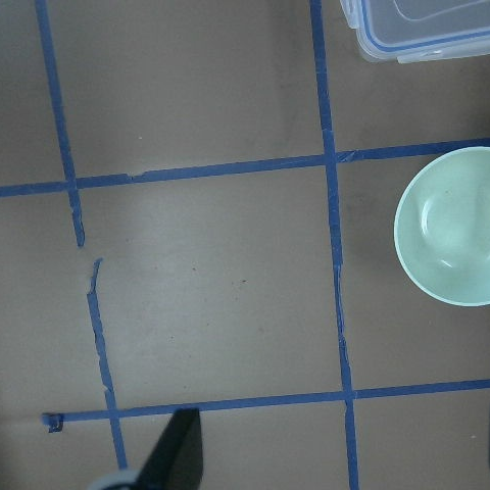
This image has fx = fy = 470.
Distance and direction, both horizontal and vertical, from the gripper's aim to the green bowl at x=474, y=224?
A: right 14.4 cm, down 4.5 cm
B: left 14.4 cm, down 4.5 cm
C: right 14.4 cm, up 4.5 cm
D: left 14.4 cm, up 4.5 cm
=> C
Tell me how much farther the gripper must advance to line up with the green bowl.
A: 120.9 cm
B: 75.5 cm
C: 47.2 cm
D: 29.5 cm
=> D
